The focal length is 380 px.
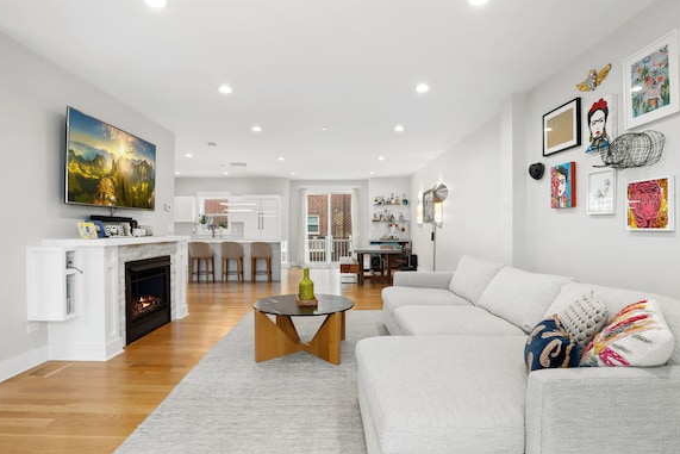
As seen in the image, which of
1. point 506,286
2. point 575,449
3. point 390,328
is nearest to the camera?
point 575,449

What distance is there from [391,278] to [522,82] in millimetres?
5048

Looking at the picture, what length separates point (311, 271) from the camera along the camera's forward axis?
994cm

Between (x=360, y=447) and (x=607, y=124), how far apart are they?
280cm

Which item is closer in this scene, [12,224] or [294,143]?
[12,224]

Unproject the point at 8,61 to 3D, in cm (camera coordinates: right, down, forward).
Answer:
(-251, -125, 281)

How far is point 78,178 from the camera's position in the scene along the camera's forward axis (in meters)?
3.37

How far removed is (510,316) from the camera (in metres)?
2.77

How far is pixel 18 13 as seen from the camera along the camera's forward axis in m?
2.49

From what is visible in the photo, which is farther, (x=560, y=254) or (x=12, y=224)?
(x=560, y=254)

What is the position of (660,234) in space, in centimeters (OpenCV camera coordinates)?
(200, 5, 238)

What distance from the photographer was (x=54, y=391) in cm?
257

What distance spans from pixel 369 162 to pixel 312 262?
4.15 m

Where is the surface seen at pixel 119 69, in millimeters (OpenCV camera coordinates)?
(-1976, -1406, 3343)

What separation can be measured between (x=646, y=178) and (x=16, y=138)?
451 cm

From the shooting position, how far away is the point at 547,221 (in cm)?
368

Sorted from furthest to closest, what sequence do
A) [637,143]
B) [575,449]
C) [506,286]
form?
[506,286], [637,143], [575,449]

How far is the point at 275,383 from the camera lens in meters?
2.71

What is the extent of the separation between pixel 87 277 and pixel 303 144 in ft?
13.0

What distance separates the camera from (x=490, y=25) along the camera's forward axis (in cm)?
268

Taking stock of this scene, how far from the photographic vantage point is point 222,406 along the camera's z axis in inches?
92.1

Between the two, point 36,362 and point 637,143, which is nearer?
point 637,143

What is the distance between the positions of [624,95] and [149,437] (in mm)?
3691
